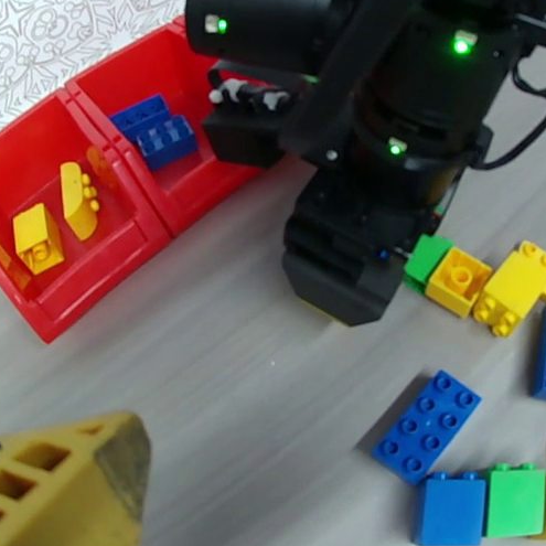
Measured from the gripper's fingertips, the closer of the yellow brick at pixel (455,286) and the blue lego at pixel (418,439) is the blue lego.
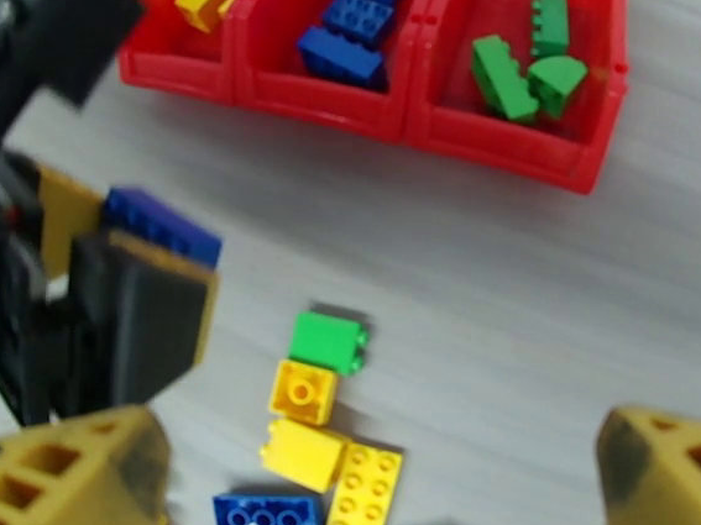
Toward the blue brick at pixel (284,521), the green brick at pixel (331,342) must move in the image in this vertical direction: down.
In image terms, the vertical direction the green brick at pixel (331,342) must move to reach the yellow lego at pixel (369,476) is down.
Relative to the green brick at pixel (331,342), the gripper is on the right.
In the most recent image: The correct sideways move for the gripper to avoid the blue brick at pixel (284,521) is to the right.
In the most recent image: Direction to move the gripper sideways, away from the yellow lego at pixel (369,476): right.
